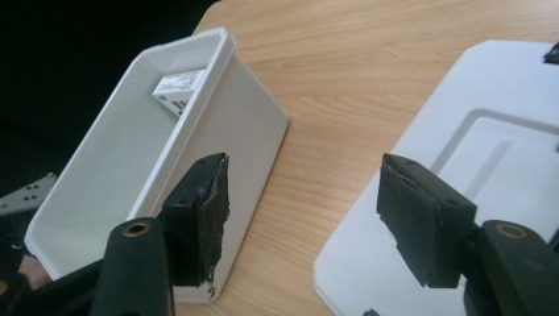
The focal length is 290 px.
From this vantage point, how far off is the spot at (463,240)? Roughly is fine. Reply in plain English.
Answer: It's roughly 0.07 m from the lens.
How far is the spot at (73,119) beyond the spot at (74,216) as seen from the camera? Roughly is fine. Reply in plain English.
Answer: Depth difference is 0.72 m.
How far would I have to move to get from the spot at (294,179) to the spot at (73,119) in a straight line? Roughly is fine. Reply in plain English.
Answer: approx 1.07 m
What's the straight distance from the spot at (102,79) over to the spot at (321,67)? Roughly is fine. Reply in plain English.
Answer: About 1.03 m, straight-line.
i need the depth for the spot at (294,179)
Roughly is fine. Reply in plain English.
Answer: The depth is 0.29 m.
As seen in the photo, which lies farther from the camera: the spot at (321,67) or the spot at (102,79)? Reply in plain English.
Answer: It's the spot at (102,79).
